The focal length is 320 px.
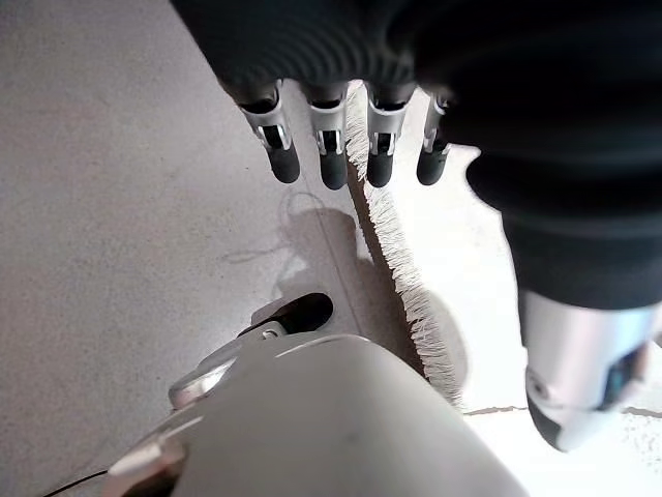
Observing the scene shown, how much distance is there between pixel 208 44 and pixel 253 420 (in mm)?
107

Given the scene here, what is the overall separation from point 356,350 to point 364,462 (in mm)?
54

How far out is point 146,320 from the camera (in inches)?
22.83

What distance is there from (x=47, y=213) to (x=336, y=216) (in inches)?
20.29

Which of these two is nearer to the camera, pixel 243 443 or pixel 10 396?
pixel 243 443

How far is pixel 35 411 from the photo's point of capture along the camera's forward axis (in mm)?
539

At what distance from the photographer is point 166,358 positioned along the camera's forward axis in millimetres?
579

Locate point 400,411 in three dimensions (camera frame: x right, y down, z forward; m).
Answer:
(0.020, 0.045, 0.102)

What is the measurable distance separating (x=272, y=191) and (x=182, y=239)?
191 mm

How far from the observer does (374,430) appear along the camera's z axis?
0.307ft

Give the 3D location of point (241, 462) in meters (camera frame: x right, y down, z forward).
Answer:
(-0.027, 0.054, 0.090)

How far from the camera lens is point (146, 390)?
56.9 cm

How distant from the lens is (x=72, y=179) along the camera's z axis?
1.901 feet

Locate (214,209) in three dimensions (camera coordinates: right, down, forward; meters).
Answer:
(-0.235, -0.109, 0.615)

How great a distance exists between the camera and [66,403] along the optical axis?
1.794 feet

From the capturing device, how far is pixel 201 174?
0.615 meters

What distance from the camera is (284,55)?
0.071m

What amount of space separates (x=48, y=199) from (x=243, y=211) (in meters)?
0.334

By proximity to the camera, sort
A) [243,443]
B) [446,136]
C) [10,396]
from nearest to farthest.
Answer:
[446,136]
[243,443]
[10,396]

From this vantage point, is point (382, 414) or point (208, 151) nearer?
point (382, 414)

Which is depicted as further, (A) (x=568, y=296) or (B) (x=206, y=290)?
(B) (x=206, y=290)

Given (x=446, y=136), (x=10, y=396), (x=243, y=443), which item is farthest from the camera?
(x=10, y=396)

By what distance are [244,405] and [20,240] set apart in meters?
0.686
